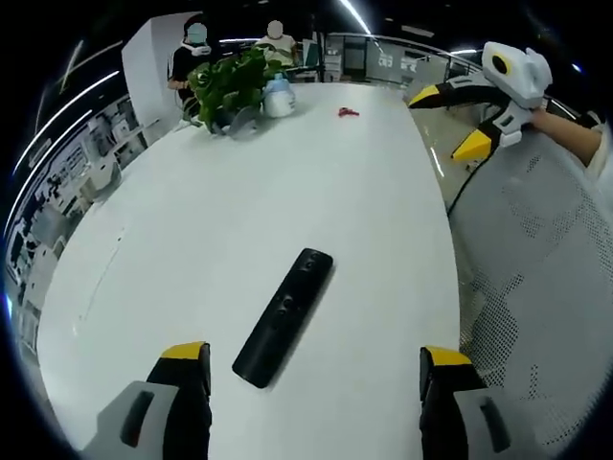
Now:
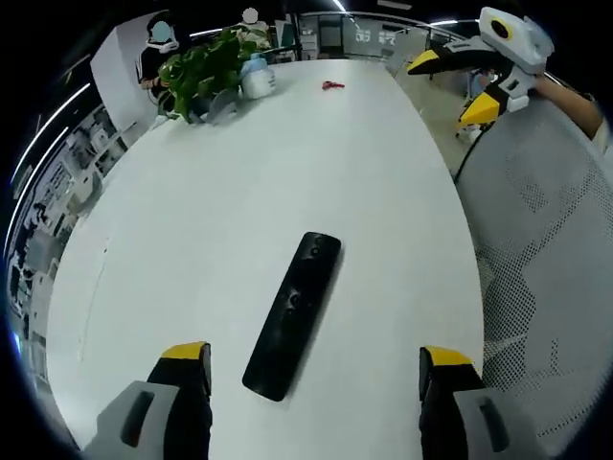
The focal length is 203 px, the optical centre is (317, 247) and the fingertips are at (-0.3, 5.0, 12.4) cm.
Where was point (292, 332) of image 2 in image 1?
[282, 329]
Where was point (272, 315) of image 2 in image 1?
[266, 314]
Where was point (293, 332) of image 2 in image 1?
[282, 329]
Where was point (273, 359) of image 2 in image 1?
[262, 351]
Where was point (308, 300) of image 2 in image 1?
[298, 304]
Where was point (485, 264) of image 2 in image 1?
[476, 296]
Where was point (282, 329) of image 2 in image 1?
[273, 326]
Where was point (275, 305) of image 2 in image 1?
[270, 305]
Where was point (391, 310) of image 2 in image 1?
[373, 320]
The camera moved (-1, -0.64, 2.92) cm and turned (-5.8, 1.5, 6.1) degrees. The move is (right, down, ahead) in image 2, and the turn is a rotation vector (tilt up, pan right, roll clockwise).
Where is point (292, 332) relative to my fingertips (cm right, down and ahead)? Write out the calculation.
Same point in image 1: (282, 329)
Lens distortion: small
With the camera's turn undone = (282, 329) rotated by (5.8, -1.5, -6.1) degrees = (285, 310)
Parallax in y = 310 - 332 = -22 px
Pixels from centre = 310 - 247 = 63 px
Depth = (focal length · move down - pixels from centre · move ahead) / parallax = (203 · (-0.64) - 63 · 2.92) / (-22) = (-129.92 - 183.96) / (-22) = -313.88 / (-22) = 14.3 cm
Right of the camera ≈ -1.9 cm
Down from the camera ≈ 6.4 cm
Offset = (right, down, depth) - fingertips = (-1.9, 6.4, 14.3) - (-0.3, 5.0, 12.4) = (-1.6, 1.4, 1.9) cm
Between the fingers? no
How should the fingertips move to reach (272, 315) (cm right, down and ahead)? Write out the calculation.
Same point in image 1: (266, 314)
Lens distortion: small
With the camera's turn undone = (266, 314) rotated by (5.8, -1.5, -6.1) degrees = (268, 297)
Parallax in y = 297 - 315 = -18 px
Pixels from centre = 297 - 247 = 50 px
Depth = (focal length · move down - pixels from centre · move ahead) / parallax = (203 · (-0.64) - 50 · 2.92) / (-18) = (-129.92 - 146) / (-18) = -275.92 / (-18) = 15.3 cm
Right of the camera ≈ -3.6 cm
Down from the camera ≈ 5.4 cm
Offset = (right, down, depth) - fingertips = (-3.6, 5.4, 15.3) - (-0.3, 5.0, 12.4) = (-3.3, 0.4, 2.9) cm
Between the fingers? no
